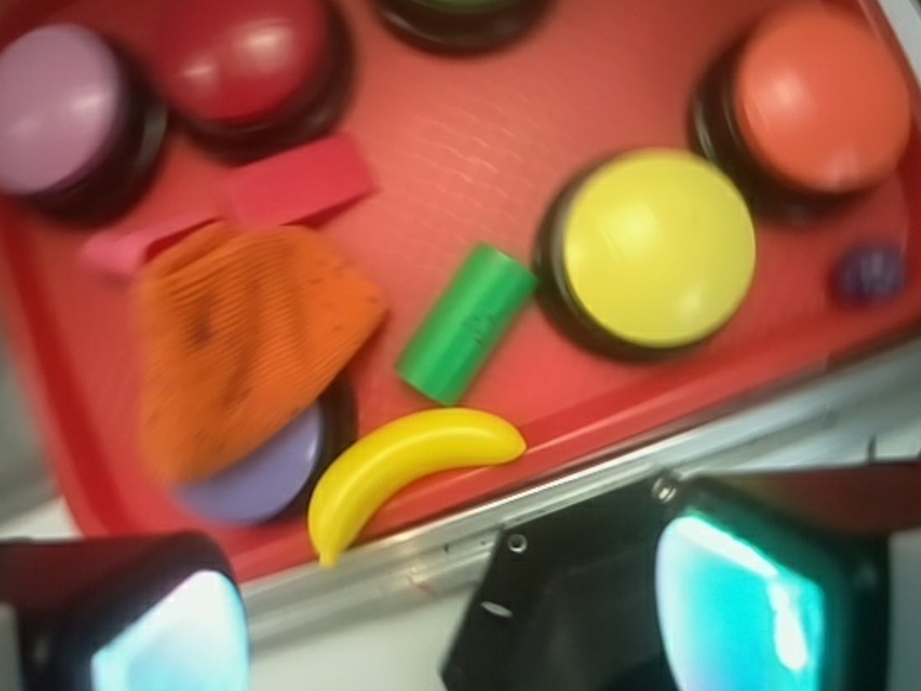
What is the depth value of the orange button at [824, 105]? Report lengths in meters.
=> 0.196 meters
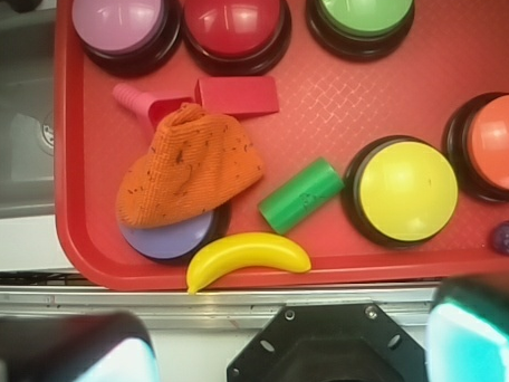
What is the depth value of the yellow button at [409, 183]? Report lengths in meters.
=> 0.254 meters
